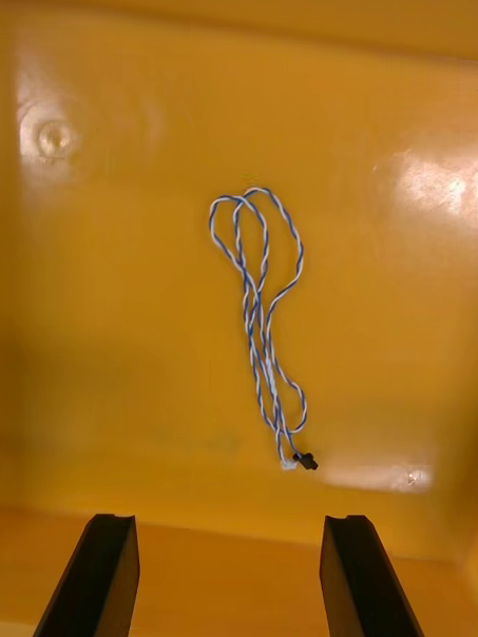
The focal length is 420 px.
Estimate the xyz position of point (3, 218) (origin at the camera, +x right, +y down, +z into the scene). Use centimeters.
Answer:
(-11.4, -4.8, 19.9)

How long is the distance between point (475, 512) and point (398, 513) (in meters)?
0.045

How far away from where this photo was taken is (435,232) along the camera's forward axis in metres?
0.199

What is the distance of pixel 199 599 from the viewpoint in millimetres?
213

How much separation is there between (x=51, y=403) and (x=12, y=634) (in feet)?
0.359

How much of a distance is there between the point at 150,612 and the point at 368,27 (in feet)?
0.940

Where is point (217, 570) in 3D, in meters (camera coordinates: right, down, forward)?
(-0.012, 0.142, 0.230)

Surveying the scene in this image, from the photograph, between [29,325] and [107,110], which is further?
[29,325]

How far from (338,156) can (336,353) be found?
0.096 meters

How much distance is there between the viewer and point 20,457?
0.239 meters

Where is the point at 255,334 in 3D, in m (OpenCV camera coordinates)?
(0.009, 0.008, 0.214)

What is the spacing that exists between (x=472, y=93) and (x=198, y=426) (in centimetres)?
20.6

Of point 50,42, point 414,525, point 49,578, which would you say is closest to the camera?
point 50,42

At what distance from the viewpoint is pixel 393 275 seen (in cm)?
20.5

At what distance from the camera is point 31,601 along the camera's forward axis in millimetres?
200

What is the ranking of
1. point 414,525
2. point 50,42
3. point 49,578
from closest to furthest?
point 50,42
point 49,578
point 414,525

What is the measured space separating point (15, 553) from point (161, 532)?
0.081m

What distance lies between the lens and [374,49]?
0.178 m

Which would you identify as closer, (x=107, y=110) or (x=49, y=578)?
(x=107, y=110)

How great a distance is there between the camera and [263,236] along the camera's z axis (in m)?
0.200

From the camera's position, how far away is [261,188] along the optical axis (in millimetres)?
194

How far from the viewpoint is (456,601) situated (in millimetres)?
235
